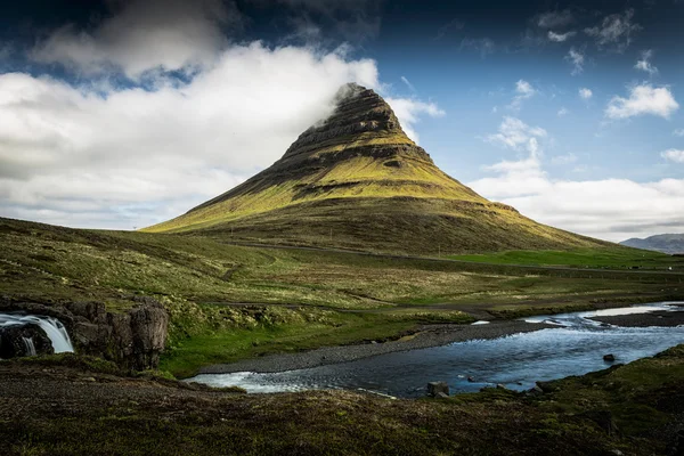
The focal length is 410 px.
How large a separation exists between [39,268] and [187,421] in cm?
5800

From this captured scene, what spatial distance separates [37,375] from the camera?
74.8ft

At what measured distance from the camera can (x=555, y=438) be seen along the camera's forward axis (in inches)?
757

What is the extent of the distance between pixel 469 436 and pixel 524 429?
12.7 feet

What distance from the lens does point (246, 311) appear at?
61.8 meters

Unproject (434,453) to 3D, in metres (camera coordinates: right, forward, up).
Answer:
(3.59, 15.91, -8.69)

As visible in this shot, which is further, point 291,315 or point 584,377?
point 291,315

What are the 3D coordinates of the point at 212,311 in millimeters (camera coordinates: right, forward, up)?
(-18398, 58625, -11914)

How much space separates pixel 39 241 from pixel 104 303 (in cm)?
5134

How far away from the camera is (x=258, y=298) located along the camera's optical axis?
7394 centimetres

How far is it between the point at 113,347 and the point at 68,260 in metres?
41.1

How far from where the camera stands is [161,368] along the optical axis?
42375mm

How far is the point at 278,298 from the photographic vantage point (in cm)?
7675

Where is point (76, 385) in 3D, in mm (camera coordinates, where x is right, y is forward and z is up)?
(-13871, 21578, -8263)

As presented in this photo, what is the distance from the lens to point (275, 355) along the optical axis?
49719mm

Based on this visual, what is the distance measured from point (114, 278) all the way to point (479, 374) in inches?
2300

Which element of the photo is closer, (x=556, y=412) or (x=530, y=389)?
(x=556, y=412)

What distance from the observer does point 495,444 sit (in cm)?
1805

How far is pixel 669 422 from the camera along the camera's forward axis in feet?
80.6

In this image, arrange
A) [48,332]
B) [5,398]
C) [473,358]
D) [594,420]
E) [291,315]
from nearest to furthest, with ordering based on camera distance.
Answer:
1. [5,398]
2. [594,420]
3. [48,332]
4. [473,358]
5. [291,315]

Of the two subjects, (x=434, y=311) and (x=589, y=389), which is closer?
(x=589, y=389)

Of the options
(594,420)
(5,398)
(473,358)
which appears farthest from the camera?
(473,358)

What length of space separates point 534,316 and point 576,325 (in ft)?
33.1
